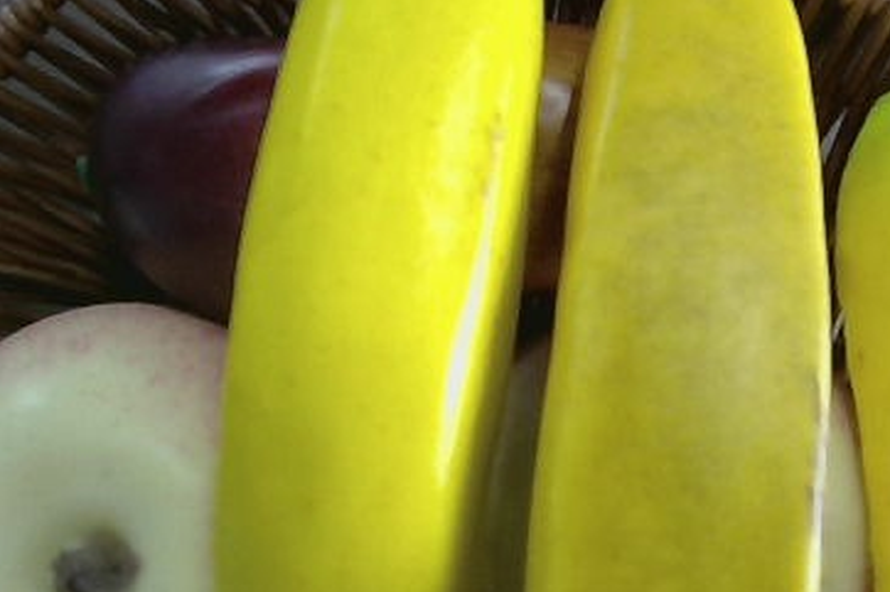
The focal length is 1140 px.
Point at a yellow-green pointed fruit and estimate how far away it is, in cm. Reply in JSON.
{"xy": [677, 494], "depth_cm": 12.6}
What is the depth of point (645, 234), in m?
0.144
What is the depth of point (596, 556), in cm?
12.5
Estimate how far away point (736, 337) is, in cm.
13.5
